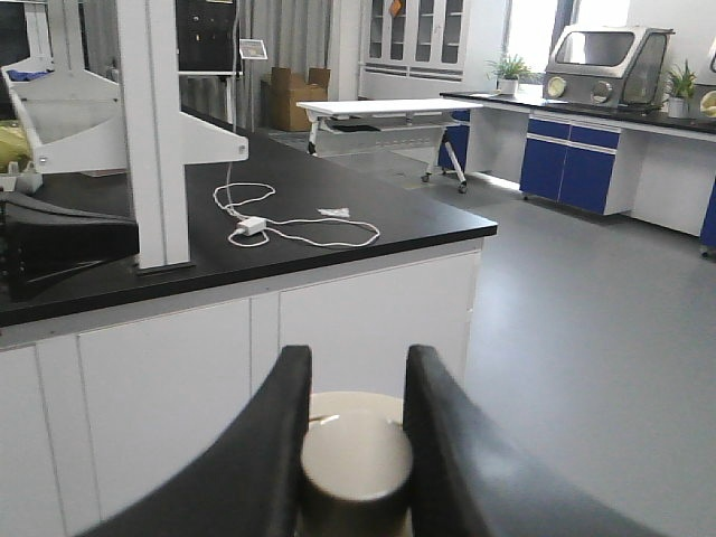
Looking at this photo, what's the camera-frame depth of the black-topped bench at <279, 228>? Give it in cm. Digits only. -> 117.2
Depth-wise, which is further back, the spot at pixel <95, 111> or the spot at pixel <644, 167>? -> spot at pixel <644, 167>
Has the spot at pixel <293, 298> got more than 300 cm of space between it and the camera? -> no
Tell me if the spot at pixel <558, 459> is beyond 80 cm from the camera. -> yes
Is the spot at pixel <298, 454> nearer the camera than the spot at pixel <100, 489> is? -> yes
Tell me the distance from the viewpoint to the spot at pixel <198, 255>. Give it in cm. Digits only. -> 101.2
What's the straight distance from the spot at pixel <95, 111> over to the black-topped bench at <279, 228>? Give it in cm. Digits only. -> 80.4
